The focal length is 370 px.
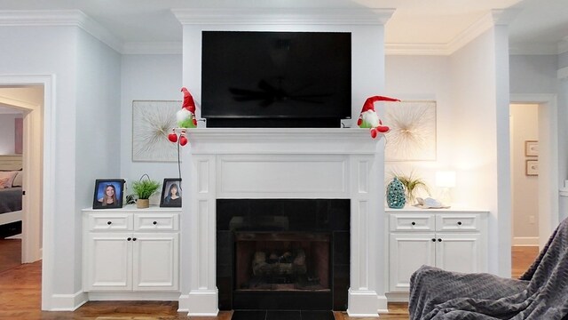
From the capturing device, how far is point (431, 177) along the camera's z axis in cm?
396

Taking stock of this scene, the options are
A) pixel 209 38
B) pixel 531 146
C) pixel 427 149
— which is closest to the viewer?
pixel 209 38

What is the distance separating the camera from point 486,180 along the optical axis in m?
3.33

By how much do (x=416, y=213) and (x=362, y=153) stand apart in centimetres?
79

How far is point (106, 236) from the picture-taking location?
3.32 metres

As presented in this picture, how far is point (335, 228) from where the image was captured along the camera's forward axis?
317 cm

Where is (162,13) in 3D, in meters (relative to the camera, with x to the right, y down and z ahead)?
(-1.06, -1.28, 3.22)

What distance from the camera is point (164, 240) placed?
3332 mm

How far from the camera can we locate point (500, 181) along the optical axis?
125 inches

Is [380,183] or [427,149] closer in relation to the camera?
[380,183]

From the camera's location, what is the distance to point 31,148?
15.3ft

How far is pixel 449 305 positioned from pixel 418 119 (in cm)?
250

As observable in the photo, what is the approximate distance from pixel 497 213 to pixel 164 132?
3.31 metres

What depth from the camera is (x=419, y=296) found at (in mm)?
2025

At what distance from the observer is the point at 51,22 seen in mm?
3221

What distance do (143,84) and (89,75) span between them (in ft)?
2.07

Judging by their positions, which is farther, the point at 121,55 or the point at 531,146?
the point at 531,146

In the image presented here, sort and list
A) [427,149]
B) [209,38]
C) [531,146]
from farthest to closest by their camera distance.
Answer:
[531,146] > [427,149] > [209,38]

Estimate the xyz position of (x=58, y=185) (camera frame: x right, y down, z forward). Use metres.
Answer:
(-1.97, 0.22, 3.21)

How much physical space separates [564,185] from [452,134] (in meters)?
1.45

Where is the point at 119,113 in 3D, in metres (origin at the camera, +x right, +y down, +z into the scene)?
(-1.76, -0.50, 3.94)

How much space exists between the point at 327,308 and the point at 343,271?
0.36 m

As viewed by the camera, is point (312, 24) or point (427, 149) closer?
point (312, 24)
